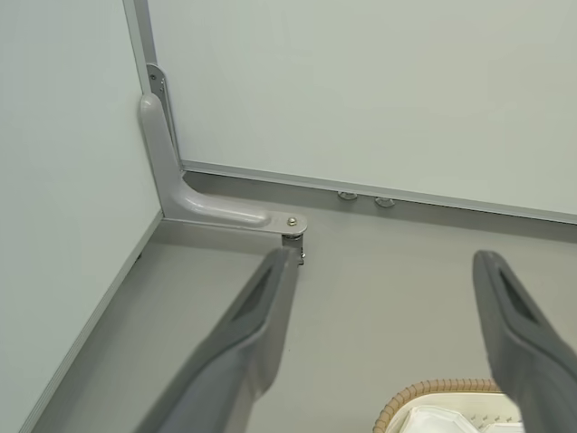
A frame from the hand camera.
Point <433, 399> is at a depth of 389 mm.
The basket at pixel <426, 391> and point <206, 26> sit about 535 mm from each other.
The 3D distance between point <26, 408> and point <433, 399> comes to 378 mm.
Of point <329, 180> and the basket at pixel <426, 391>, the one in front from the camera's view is the basket at pixel <426, 391>.
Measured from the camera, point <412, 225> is 787 mm away.
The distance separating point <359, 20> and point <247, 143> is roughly 258 mm.
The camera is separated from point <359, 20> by 583 mm.
